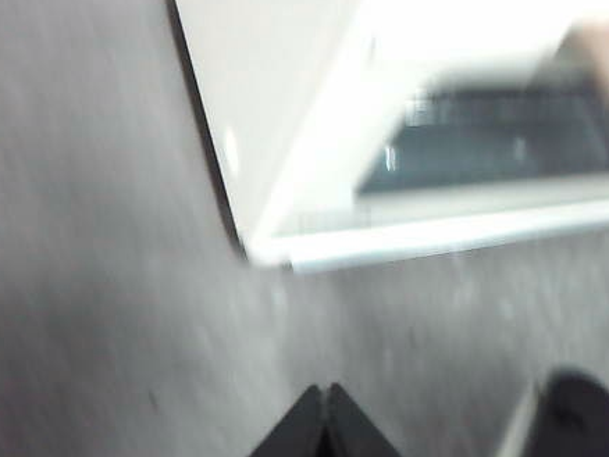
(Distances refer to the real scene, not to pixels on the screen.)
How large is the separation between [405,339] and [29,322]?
197mm

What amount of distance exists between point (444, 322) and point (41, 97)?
26.7 cm

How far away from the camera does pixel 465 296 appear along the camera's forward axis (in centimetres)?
38.7

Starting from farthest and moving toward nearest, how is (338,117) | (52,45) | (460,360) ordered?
(52,45) > (460,360) > (338,117)

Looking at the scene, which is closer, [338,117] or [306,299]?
[338,117]

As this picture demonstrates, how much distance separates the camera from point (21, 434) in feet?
0.92

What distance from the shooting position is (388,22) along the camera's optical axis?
19.3 cm

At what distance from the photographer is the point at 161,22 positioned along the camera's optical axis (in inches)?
16.74

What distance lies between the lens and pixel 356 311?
36.0cm

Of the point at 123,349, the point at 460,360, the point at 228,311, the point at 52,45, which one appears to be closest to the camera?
the point at 123,349

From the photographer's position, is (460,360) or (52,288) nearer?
(52,288)

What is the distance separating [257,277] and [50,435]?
0.13 meters

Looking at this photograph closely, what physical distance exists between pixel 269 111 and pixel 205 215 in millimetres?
110

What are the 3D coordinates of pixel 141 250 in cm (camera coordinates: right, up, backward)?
(-8.7, -1.2, -34.0)

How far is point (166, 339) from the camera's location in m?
0.32

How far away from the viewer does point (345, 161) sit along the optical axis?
0.26 metres

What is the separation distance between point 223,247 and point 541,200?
188mm

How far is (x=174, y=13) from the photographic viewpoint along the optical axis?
433mm

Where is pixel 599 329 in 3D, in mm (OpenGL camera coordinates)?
(193, -66, -405)

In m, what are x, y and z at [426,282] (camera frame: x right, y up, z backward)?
(0.075, -0.033, -0.384)

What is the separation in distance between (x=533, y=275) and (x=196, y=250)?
219mm

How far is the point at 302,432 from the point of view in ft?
0.32

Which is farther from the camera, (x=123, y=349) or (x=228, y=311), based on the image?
(x=228, y=311)
